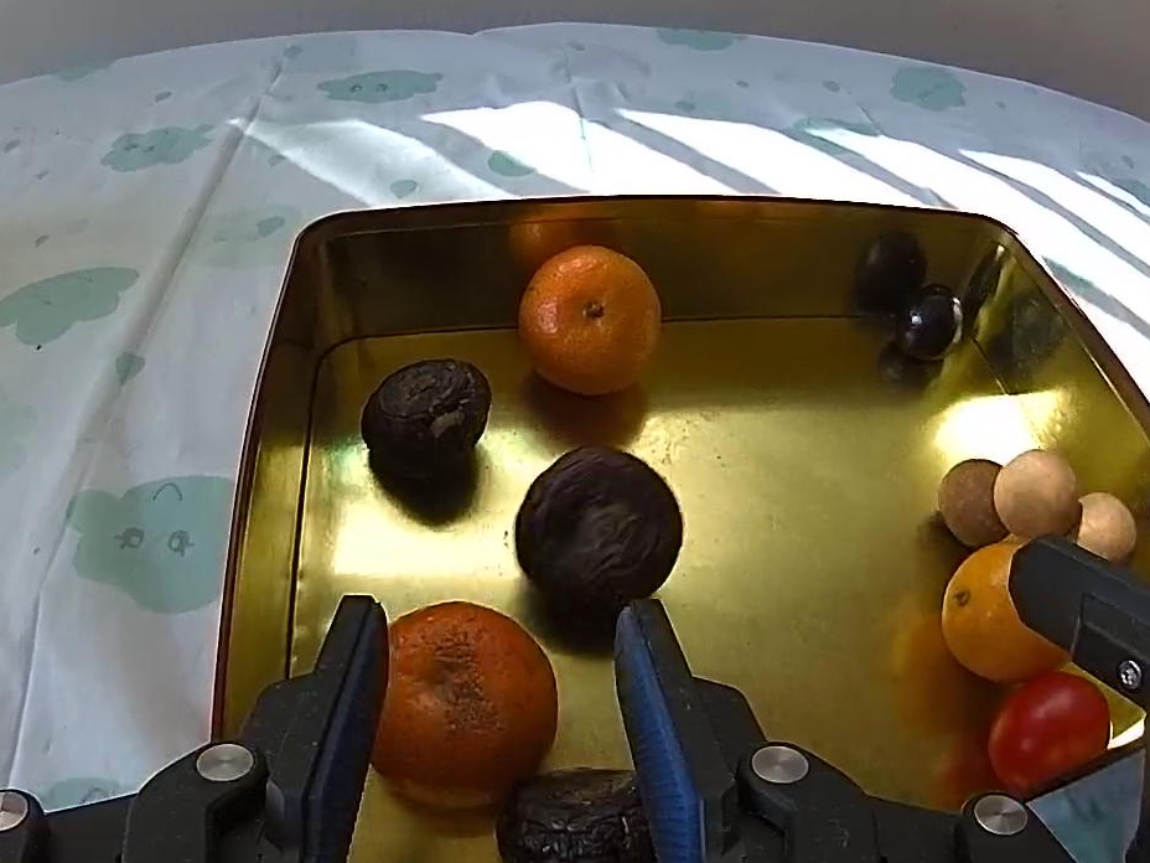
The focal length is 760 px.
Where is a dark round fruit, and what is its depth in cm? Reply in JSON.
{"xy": [600, 528], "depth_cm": 16.4}
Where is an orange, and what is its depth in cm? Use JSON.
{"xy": [586, 304], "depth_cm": 20.5}
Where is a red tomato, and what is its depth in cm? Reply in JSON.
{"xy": [1053, 724], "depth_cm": 12.7}
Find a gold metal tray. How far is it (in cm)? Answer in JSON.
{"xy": [799, 444], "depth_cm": 21.5}
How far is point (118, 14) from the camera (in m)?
0.527
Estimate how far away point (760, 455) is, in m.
0.213
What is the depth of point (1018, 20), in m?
0.502
